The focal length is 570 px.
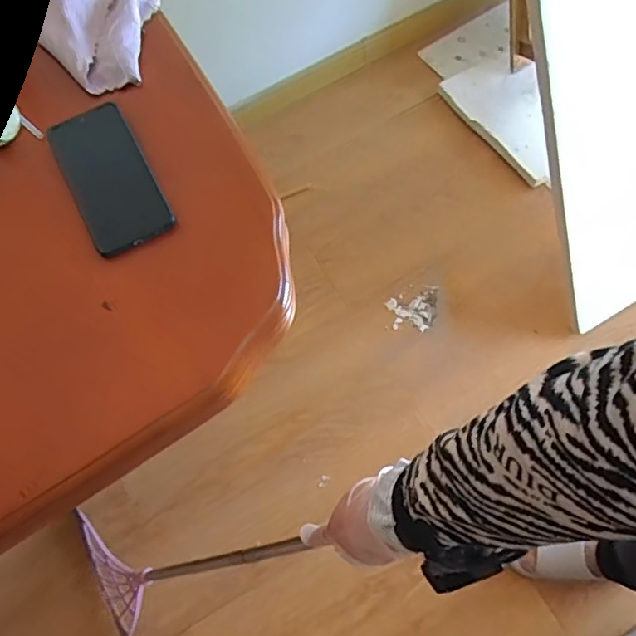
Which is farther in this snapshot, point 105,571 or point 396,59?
point 396,59

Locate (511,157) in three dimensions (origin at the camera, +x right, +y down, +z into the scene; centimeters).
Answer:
(46.6, -38.7, 136.9)

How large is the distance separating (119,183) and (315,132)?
3.265 feet

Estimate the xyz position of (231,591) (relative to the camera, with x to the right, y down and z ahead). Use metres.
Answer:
(-0.163, 0.516, 1.072)

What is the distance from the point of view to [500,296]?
4.148 ft

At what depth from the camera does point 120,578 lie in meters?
1.035

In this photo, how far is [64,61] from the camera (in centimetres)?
60.9

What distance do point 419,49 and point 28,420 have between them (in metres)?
1.458

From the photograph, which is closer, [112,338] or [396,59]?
[112,338]

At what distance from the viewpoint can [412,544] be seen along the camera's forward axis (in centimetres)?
46.7

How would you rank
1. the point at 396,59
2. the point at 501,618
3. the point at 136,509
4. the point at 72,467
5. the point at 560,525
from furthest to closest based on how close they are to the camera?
1. the point at 396,59
2. the point at 136,509
3. the point at 501,618
4. the point at 72,467
5. the point at 560,525

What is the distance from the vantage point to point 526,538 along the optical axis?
380 millimetres

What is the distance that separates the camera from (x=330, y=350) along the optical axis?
4.161 ft

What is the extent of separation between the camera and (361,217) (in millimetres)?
1407

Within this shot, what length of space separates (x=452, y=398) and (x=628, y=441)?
3.109 feet

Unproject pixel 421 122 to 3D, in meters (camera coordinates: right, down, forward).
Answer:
(0.266, -0.504, 1.466)

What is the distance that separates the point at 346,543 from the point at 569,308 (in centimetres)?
89.1

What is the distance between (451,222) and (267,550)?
2.915ft

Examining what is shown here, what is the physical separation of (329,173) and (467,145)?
1.155 ft

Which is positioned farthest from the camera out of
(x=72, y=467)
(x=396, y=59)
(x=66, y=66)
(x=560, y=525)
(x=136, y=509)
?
(x=396, y=59)

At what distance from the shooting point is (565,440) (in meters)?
0.313

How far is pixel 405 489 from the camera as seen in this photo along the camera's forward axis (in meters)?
0.450

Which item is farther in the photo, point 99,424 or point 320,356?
point 320,356
